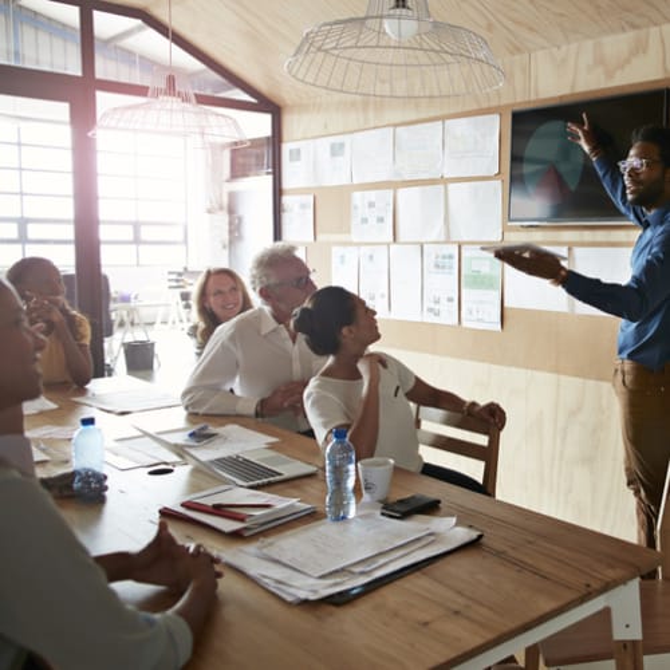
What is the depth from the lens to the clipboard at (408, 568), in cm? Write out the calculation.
Opposite edges: (326, 601), (477, 530)
Actual size parallel to the image plane ≈ 28.2 cm
Size in pixels = √((477 − 326)² + (601 − 530)²) = 167 px
Focal length ≈ 730 px
Distance = focal length × actual size / size in pixels = 730 × 28.2 / 167 = 123.3 cm
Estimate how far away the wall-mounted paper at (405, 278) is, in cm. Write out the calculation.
Opposite edges: (405, 244), (405, 320)
Actual size parallel to the image plane ≈ 38.5 cm
Size in pixels = 320 − 244 = 76 px
Distance = focal length × actual size / size in pixels = 730 × 38.5 / 76 = 369.8 cm
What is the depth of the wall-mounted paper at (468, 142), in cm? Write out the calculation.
Opposite edges: (471, 116), (471, 177)
Actual size parallel to the image plane ≈ 27.4 cm
Size in pixels = 177 − 116 = 61 px
Distance = focal length × actual size / size in pixels = 730 × 27.4 / 61 = 327.9 cm
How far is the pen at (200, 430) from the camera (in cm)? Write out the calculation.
Opposite edges: (188, 436), (209, 427)
Actual size parallel to the image plane ≈ 7.0 cm
Size in pixels = √((209 − 188)² + (436 − 427)²) = 23 px
Distance = focal length × actual size / size in pixels = 730 × 7.0 / 23 = 222.2 cm
